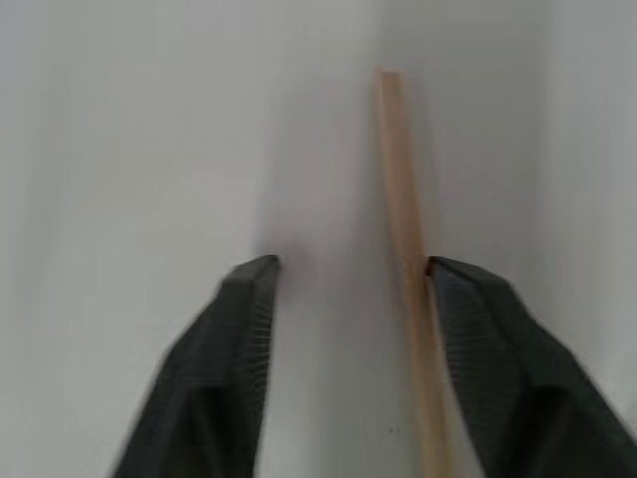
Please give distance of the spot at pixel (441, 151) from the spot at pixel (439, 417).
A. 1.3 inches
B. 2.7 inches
B
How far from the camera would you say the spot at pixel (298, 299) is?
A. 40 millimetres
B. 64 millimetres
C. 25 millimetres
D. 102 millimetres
D
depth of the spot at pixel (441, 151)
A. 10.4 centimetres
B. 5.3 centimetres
A
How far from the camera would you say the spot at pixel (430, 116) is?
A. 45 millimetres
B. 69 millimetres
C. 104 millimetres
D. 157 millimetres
C
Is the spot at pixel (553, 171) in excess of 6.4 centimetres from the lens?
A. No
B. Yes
B
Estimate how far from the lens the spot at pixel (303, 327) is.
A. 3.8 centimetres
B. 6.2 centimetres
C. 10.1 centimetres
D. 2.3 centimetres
C
